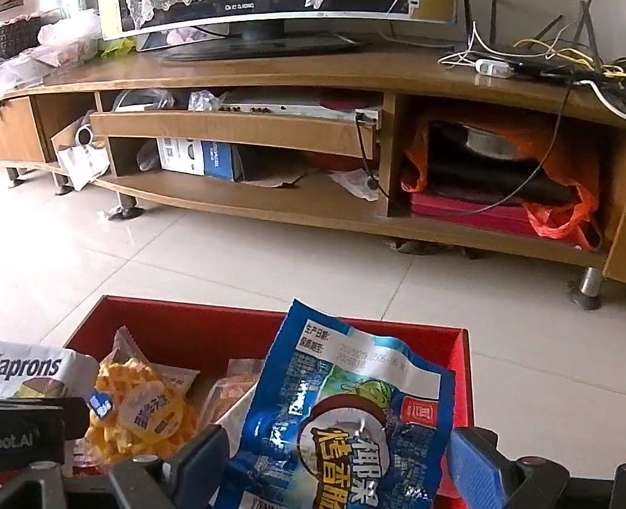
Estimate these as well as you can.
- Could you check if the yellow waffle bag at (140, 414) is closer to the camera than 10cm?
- nope
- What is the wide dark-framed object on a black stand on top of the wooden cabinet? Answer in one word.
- Screen
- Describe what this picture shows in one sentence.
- A robot gripper is at a blue snack packet above a red box of other packaged snacks, on a tiled floor in front of a cluttered wooden cabinet.
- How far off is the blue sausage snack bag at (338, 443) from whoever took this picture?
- 12.4cm
